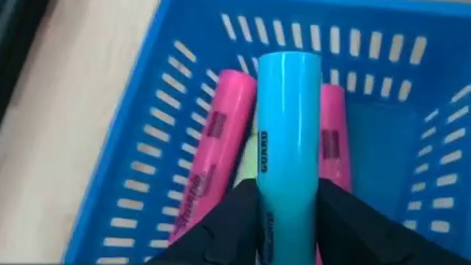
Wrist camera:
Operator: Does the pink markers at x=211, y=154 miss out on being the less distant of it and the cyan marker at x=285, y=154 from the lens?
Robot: yes
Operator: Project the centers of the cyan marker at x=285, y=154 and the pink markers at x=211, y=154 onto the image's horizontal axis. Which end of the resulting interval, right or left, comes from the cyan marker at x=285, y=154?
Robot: right
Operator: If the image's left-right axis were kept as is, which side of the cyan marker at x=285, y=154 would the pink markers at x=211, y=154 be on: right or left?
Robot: left
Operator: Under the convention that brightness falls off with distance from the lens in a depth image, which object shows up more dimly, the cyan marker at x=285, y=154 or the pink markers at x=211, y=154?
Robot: the pink markers
